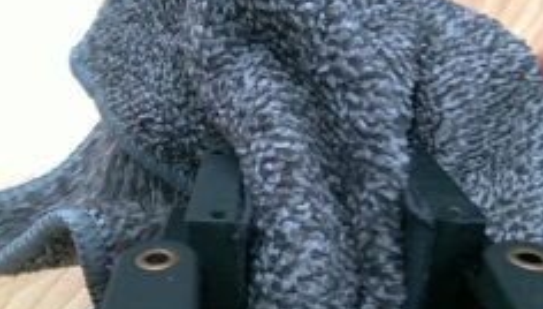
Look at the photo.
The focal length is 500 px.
[request] how far between pixel (461, 114) and pixel (334, 162)
Options: 0.6 in | 0.3 in | 0.2 in | 1.3 in
[reply] 1.3 in
[request] Tell me how far into the scene pixel (334, 162) sits, measured from the camera.
Options: 5.4 in | 3.5 in
[reply] 3.5 in
[request] How far do you reckon pixel (362, 81) is from pixel (500, 139)?
Options: 2.4 in | 1.5 in
[reply] 1.5 in
[request] Need depth of pixel (456, 118) from the camera.
Options: 4.0 in | 6.7 in | 11.1 in | 2.4 in
[reply] 4.0 in
[request] closer one? pixel (311, 107) / pixel (3, 47)
Options: pixel (3, 47) | pixel (311, 107)
[reply] pixel (311, 107)
[request] Estimate the distance that separates pixel (3, 47) and pixel (311, 107).
Options: 10.6 in | 15.5 in
[reply] 10.6 in
[request] what depth is pixel (461, 114) at
Options: 4.0 in | 2.8 in | 1.9 in
[reply] 4.0 in
